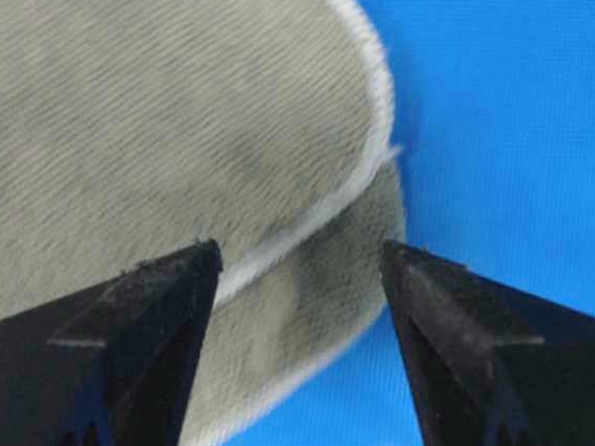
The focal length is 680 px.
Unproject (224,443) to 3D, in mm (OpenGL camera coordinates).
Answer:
(-21, -65, -199)

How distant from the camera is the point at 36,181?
0.192 meters

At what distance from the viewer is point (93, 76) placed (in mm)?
194

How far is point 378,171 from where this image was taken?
0.195 meters

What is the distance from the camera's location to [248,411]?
18.8 cm

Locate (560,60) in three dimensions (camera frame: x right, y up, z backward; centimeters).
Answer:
(8.0, 5.0, -20.9)

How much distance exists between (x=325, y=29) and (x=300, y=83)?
1.7cm

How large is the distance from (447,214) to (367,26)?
0.059 metres

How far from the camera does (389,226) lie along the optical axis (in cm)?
19.2

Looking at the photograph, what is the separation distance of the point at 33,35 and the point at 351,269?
0.367ft

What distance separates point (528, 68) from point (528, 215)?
0.045 metres

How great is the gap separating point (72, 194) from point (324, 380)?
9.0 cm

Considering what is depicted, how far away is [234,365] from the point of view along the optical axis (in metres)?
0.189

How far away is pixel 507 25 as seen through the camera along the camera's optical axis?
209mm

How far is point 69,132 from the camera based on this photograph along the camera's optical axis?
19.3 centimetres

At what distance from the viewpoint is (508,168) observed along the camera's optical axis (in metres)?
0.204

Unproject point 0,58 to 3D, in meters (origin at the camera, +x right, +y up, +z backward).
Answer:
(-0.084, 0.046, -0.194)

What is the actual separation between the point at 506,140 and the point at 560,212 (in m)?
0.027
